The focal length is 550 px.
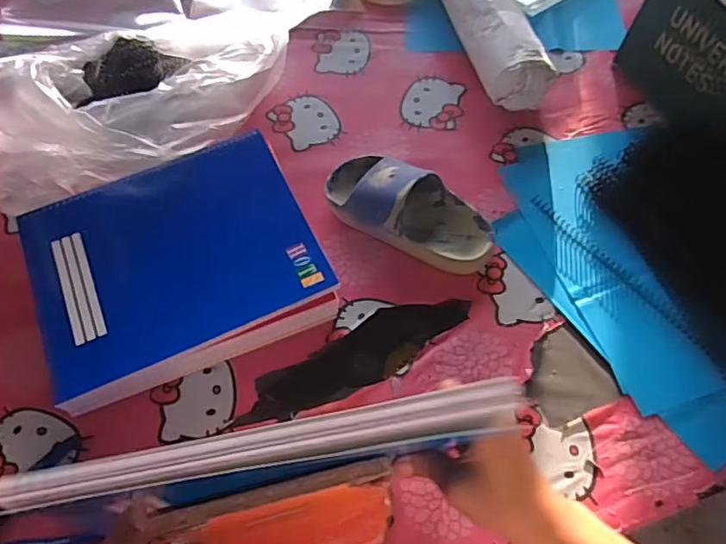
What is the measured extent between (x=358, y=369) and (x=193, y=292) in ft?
0.54

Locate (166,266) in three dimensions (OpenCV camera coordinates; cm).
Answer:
(-18.2, -0.5, 49.5)

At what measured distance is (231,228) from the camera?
51.5cm

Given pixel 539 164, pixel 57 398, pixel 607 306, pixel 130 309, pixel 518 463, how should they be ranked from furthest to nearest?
pixel 539 164 > pixel 607 306 > pixel 130 309 > pixel 57 398 > pixel 518 463

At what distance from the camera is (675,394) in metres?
0.49

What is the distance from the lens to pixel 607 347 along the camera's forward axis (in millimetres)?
513

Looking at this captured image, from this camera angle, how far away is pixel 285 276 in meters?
0.49

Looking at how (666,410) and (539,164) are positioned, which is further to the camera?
(539,164)

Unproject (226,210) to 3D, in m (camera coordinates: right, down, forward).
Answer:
(-0.134, -0.060, 0.524)

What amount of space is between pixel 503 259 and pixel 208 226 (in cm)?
29.2

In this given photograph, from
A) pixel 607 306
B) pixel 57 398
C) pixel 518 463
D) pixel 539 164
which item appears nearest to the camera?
pixel 518 463

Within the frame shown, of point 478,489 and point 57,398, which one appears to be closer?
point 478,489

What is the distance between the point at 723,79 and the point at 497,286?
0.984 feet

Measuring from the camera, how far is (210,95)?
59.7cm

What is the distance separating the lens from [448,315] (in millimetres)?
529

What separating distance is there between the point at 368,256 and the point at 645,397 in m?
0.27

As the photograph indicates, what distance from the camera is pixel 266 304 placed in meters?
0.48

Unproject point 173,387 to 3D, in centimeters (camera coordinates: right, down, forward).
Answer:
(-17.2, 10.4, 48.6)

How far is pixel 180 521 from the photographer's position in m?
0.34

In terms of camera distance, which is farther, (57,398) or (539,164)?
(539,164)

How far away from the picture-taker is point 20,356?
505 mm

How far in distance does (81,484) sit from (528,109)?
1.918 feet

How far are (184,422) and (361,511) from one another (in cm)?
16.9
